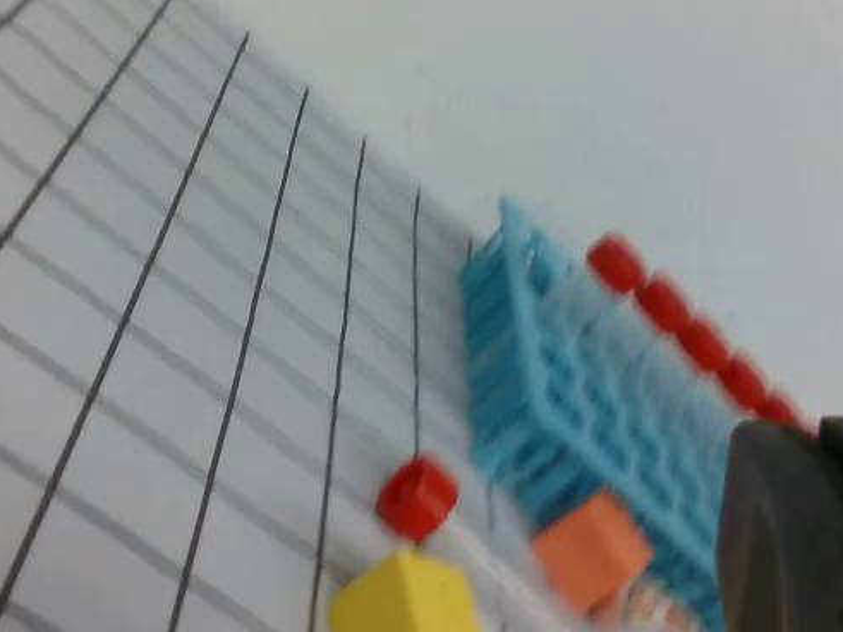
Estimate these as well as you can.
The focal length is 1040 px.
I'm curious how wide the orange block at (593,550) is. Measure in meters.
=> about 0.047 meters
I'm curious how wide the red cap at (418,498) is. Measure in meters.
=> about 0.030 meters
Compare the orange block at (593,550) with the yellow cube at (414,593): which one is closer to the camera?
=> the yellow cube
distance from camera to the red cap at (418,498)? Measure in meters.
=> about 0.392 meters
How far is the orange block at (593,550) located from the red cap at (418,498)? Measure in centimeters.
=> about 11.8 centimeters
